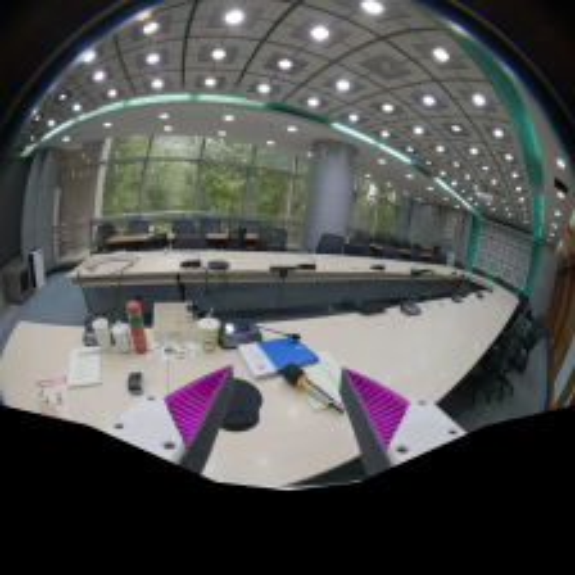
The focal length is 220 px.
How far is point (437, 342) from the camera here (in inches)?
46.49

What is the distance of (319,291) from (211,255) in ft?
5.040

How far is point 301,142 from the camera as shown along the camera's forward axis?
4.292 m

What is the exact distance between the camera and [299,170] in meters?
5.786

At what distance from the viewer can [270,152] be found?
5252mm

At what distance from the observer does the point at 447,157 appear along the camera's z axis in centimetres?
322.6

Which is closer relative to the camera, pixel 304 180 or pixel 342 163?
pixel 342 163

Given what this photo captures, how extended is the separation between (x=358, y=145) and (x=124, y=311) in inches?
198.83

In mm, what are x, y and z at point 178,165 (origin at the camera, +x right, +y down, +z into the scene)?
(-2616, -2896, 4325)

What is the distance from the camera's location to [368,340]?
116.2 centimetres

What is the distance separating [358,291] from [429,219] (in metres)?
7.909

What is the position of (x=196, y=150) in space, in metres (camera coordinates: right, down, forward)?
(-2.216, -3.308, 4.368)

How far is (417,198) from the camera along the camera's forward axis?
25.866ft

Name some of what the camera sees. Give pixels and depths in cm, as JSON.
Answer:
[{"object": "cluttered table", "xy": [411, 347], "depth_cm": 111.2}]

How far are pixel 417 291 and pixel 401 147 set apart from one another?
315.2 cm

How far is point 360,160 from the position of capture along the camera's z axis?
16.149ft

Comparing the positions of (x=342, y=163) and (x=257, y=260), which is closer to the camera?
(x=257, y=260)

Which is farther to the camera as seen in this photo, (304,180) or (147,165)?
(304,180)
